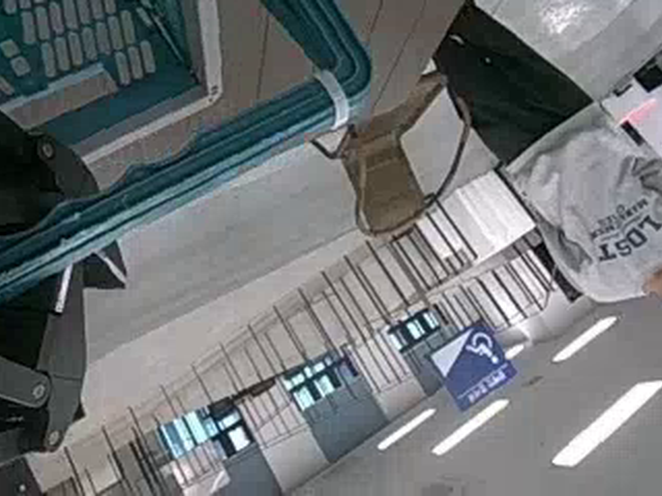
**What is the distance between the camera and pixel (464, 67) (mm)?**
1838 mm

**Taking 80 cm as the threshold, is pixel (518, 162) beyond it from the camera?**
yes

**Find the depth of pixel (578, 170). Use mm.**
1676 mm

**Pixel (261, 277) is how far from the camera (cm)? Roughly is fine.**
382 cm

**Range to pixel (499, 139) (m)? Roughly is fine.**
1.81 m

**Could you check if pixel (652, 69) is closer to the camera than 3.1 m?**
no

